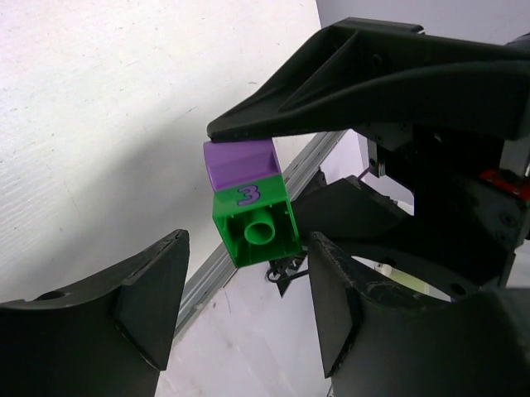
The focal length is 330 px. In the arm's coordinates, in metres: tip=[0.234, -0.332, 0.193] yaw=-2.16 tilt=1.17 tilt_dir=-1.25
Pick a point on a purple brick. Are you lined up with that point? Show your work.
Purple brick: at (239, 162)
Going straight down, the gripper lands at: (247, 238)
Gap right in the image ≈ -0.004 m
Gap up in the image ≈ 0.035 m
Image right, in the arm's axes = (cos(yaw), sin(yaw)) = (cos(-2.16), sin(-2.16)) = (-0.556, -0.831)
Image up, in the arm's axes = (-sin(yaw), cos(yaw)) = (0.831, -0.556)
Move = gap right × image right + gap up × image up = -0.004 × (-0.556, -0.831) + 0.035 × (0.831, -0.556) = (0.031, -0.016) m
Target = tip + move = (0.234, -0.332) + (0.031, -0.016) = (0.265, -0.348) m
Length of the move = √(0.031² + (-0.016)²) = 0.035 m
Lined up (within 0.02 m)? 0.035 ≥ 0.02, so no
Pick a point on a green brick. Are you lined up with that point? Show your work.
Green brick: at (253, 224)
Going straight down, the gripper lands at: (247, 238)
Gap right in the image ≈ -0.008 m
Gap up in the image ≈ 0.008 m
Image right, in the arm's axes = (cos(yaw), sin(yaw)) = (cos(-2.16), sin(-2.16)) = (-0.556, -0.831)
Image up, in the arm's axes = (-sin(yaw), cos(yaw)) = (0.831, -0.556)
Move = gap right × image right + gap up × image up = -0.008 × (-0.556, -0.831) + 0.008 × (0.831, -0.556) = (0.011, 0.002) m
Target = tip + move = (0.234, -0.332) + (0.011, 0.002) = (0.245, -0.330) m
Length of the move = √(0.011² + 0.002²) = 0.011 m
Lined up (within 0.02 m)? 0.011 < 0.02, so yes
